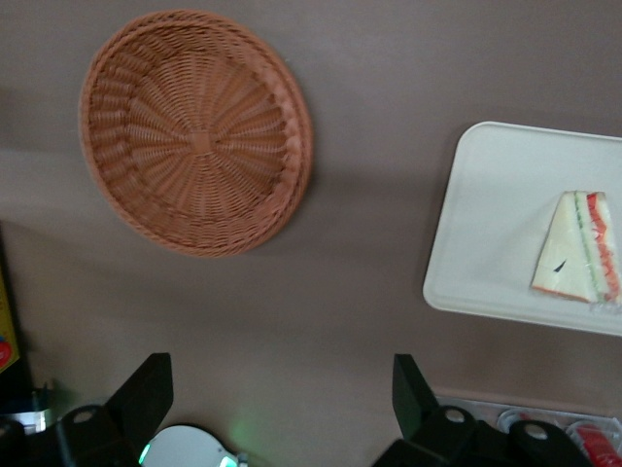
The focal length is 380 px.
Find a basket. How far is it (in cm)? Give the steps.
Position in the image: (197, 145)
Edge pixels: (82, 133), (311, 133)
Size in pixels = 311 − 82 = 229 px
True size ≈ 28.6 cm
Depth = focal length × true size ÷ size in pixels = 380 × 28.6 ÷ 229 = 47.5 cm
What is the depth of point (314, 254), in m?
0.547
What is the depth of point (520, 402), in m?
0.598
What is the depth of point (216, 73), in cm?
46.5
